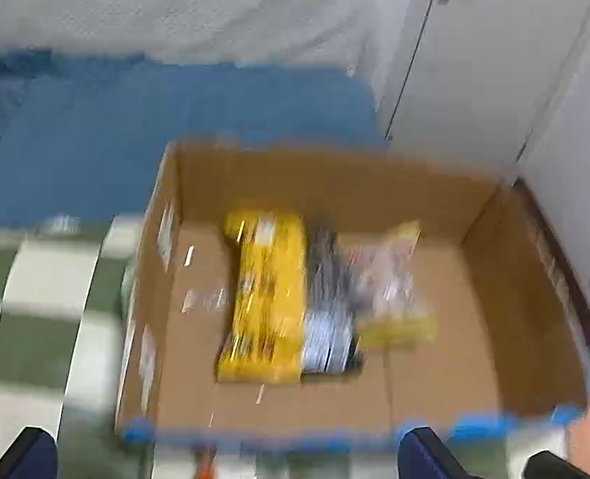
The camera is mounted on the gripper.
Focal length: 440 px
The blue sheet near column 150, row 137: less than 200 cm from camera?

Yes

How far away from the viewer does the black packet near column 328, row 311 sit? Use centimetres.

~36.9 cm

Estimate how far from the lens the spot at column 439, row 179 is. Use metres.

~0.412 m

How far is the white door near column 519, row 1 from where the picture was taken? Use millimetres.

~1478 mm

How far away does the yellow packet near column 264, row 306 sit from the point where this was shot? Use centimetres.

~35.4 cm

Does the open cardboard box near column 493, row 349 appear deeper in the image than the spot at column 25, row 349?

Yes

